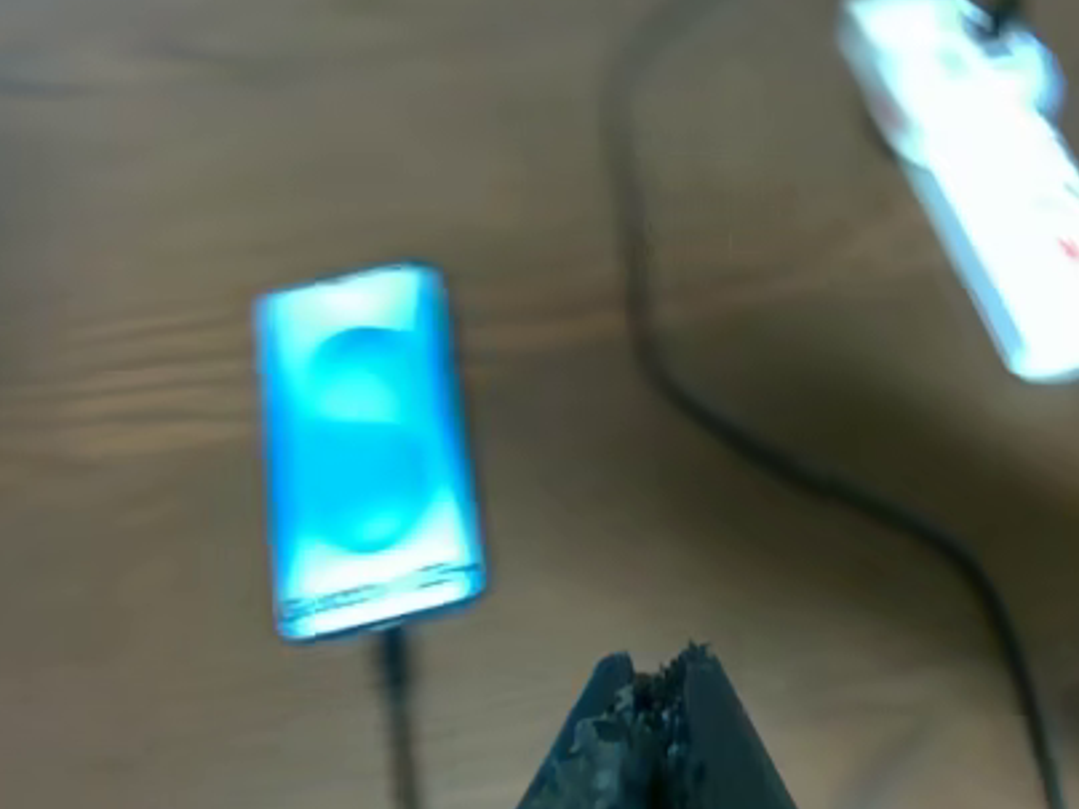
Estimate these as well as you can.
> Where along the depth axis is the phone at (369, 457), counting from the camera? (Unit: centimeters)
34.6
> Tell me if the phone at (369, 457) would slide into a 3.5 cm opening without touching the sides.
No.
